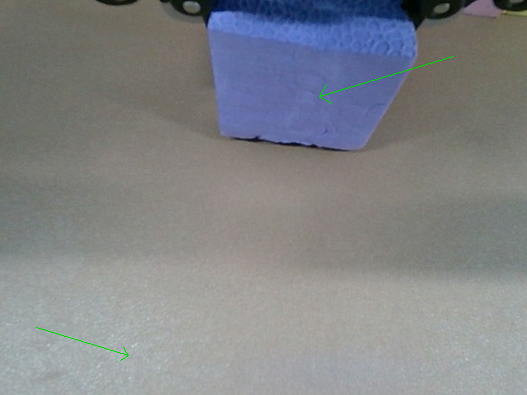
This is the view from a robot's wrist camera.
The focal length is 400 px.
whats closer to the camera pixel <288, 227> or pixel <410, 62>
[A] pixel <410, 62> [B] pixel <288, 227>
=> A
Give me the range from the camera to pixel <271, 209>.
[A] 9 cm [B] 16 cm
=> B
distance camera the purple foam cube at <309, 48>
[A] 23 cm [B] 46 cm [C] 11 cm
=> C
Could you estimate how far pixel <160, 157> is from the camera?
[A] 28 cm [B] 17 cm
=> B
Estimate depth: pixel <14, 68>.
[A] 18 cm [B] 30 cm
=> A
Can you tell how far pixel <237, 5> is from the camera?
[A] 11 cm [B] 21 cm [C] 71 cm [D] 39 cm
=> A
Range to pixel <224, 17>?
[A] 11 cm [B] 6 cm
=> A
